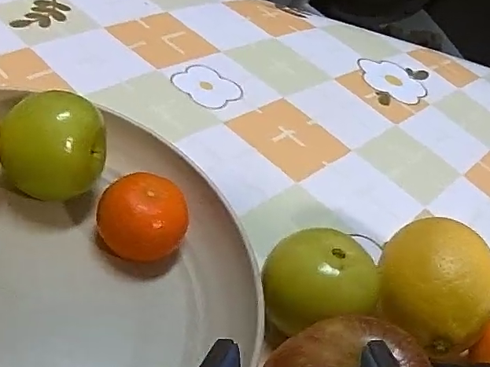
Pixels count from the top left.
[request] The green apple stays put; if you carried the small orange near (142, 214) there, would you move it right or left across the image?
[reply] left
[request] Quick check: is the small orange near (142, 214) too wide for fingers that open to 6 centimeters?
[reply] no
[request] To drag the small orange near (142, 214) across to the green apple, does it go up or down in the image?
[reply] up
